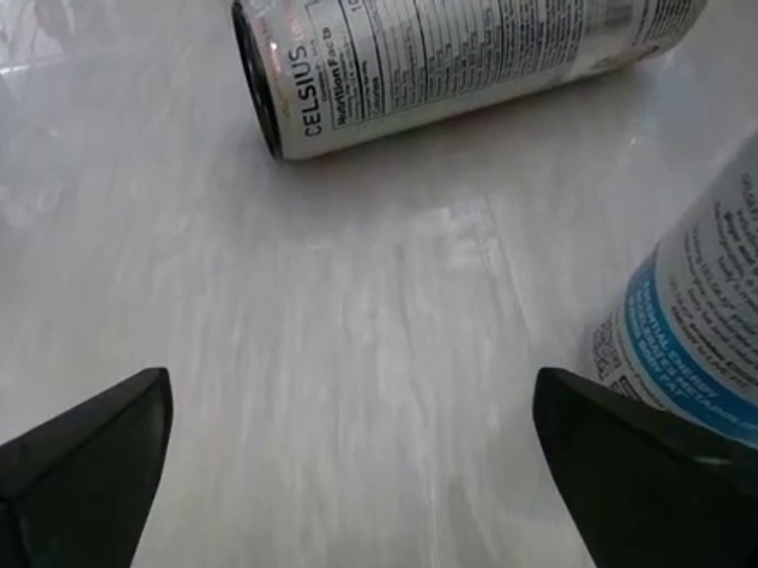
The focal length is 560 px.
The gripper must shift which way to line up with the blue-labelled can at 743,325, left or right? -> Right, judging by the image.
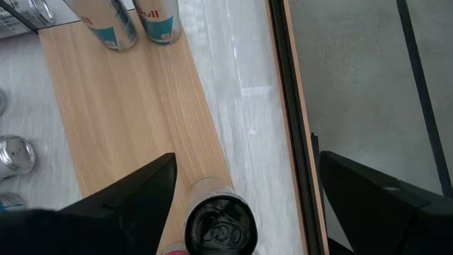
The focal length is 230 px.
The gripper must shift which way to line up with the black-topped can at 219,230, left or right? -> Left, judging by the image.
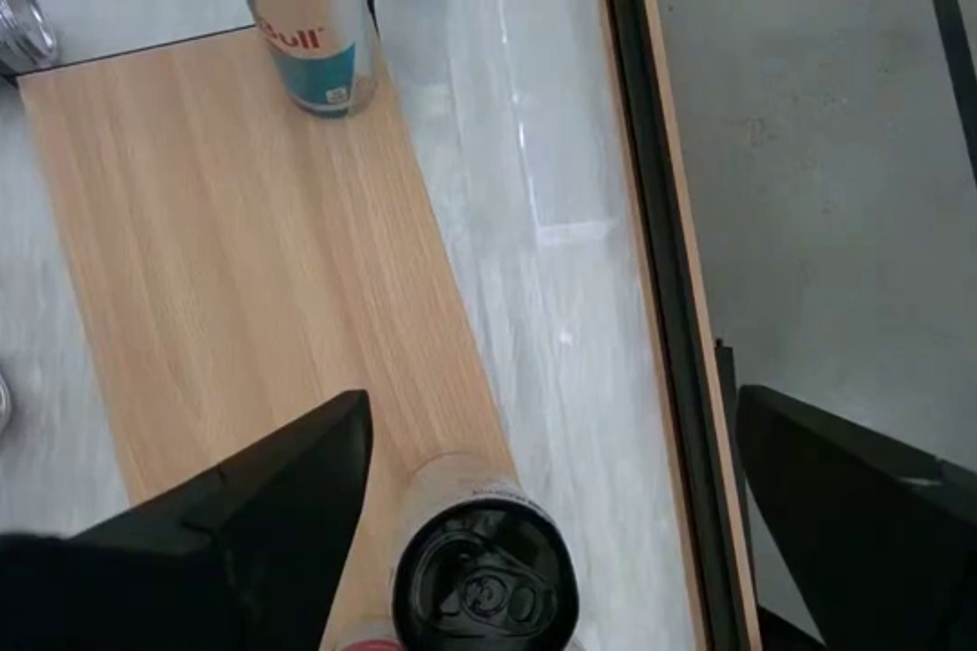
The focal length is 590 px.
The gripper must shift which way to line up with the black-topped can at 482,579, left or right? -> Left, judging by the image.
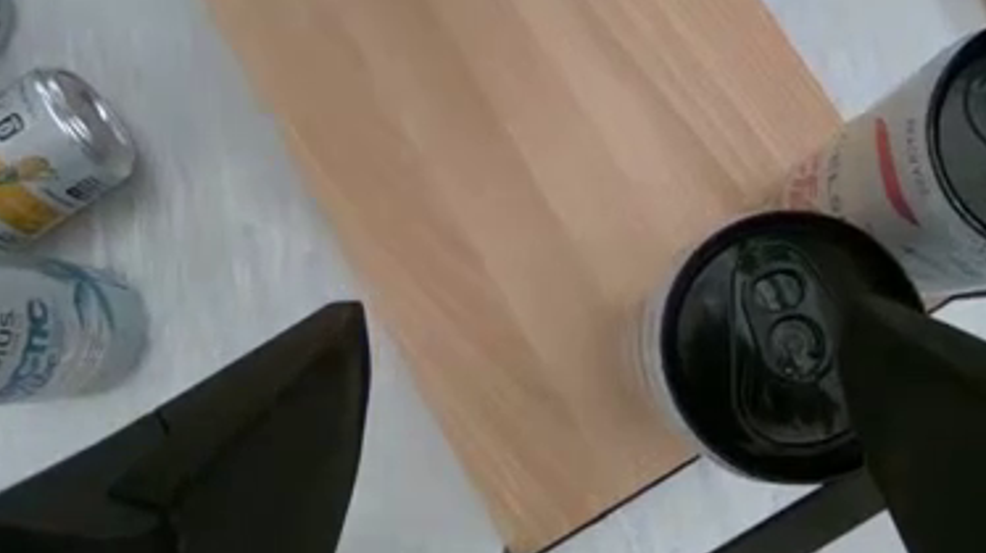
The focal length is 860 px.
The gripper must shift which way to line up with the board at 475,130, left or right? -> Left, judging by the image.
